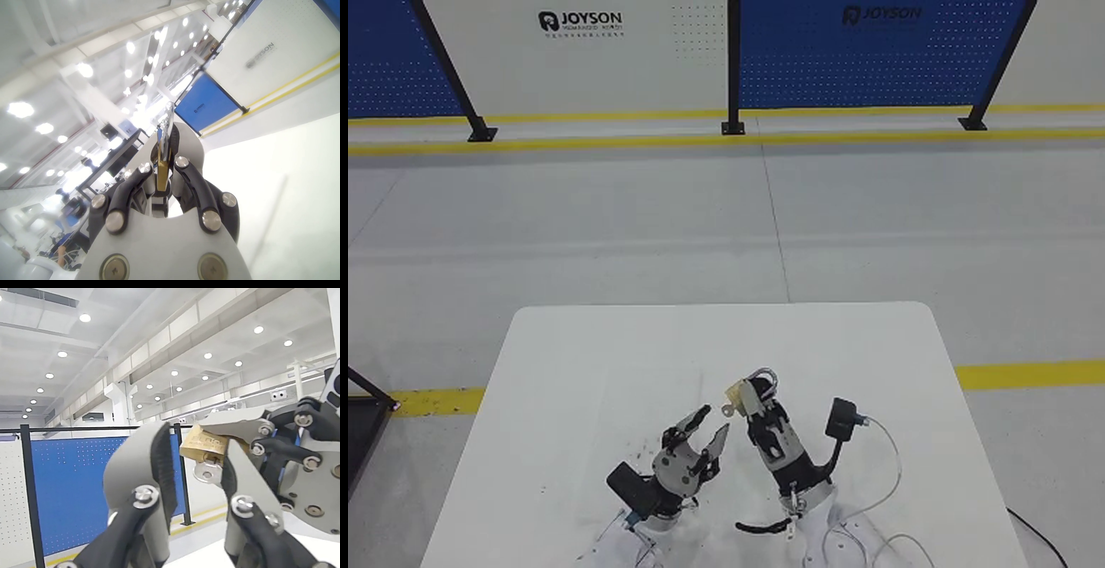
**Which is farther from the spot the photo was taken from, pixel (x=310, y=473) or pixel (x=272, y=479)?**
pixel (x=272, y=479)

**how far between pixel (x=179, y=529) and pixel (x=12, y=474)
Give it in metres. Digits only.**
1.53

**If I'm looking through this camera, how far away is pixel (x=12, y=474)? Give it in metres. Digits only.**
1.85

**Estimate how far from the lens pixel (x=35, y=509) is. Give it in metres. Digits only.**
1.88

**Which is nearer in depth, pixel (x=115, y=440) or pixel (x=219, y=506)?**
pixel (x=115, y=440)

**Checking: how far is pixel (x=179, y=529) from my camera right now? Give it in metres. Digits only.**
2.43

